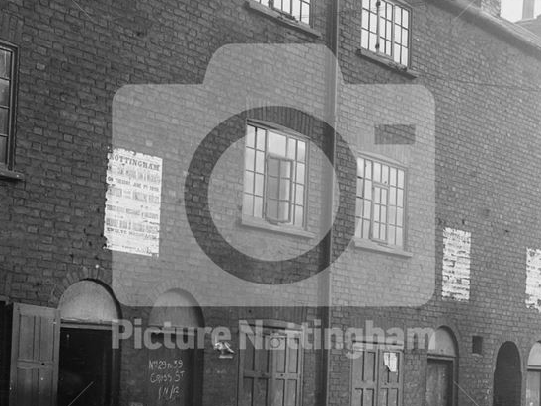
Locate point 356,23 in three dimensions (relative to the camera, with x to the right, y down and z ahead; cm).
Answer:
(130, -270, 1662)

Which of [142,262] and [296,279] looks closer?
[142,262]

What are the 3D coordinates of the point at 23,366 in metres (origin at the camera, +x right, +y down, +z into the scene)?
(-2.61, 1.73, 11.65)

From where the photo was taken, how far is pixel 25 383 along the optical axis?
1167 centimetres

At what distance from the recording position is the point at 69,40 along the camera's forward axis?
40.2 ft

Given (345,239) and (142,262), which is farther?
(345,239)

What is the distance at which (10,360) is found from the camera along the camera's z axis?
37.7ft

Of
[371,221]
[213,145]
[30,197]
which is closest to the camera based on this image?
[30,197]

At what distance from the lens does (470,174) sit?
1927 centimetres

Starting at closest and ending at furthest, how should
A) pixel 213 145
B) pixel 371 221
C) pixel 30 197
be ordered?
pixel 30 197 → pixel 213 145 → pixel 371 221

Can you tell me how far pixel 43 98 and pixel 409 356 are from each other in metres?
8.15

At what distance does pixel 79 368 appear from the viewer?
1267cm

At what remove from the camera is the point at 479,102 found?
64.3 feet

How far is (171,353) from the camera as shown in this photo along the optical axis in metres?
13.7

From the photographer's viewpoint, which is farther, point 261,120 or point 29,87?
point 261,120

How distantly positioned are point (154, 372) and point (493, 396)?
339 inches

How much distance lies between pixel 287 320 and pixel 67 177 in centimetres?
437

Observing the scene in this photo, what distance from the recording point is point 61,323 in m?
12.2

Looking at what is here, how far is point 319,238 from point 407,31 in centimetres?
424

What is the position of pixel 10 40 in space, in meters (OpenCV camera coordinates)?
(-2.73, -1.70, 11.60)

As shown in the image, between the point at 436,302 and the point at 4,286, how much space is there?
8.80m

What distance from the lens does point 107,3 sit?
41.6ft

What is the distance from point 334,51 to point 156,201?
166 inches
